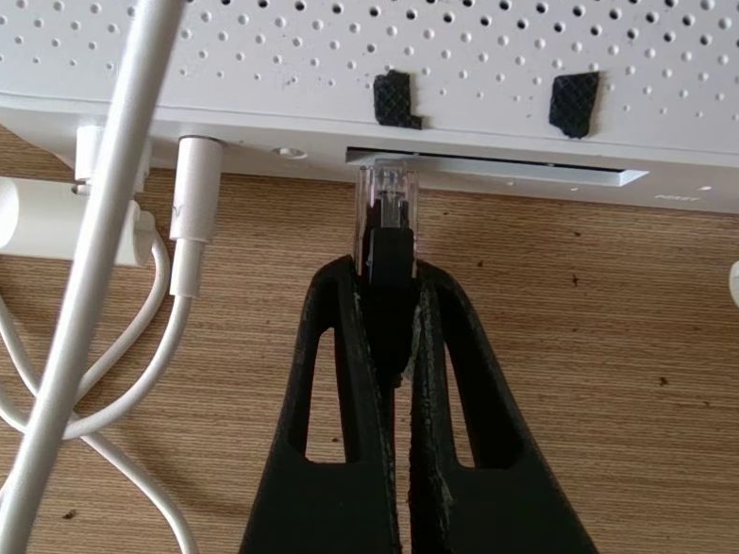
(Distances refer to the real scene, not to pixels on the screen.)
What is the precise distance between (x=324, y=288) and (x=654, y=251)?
3.21 inches

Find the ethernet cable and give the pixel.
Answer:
[384, 207]

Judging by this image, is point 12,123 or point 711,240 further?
point 711,240

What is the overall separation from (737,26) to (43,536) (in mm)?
172

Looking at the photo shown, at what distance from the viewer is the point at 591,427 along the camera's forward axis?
0.141 m

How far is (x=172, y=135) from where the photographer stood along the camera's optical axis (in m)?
0.114

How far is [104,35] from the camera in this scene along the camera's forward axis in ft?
0.342

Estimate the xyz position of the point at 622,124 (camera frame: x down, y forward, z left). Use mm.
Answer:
(-26, 109, -44)

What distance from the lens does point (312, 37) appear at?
10.6cm

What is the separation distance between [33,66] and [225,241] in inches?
2.06

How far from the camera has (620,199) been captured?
0.142m

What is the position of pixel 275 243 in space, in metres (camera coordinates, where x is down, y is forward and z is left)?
(-0.008, 0.140, 0.022)

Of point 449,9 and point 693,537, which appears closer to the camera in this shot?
point 449,9

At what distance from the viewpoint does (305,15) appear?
106 millimetres

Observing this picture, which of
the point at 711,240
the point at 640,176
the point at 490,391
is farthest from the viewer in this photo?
the point at 711,240

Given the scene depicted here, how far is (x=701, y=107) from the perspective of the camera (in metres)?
0.110

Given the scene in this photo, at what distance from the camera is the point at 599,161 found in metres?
0.114
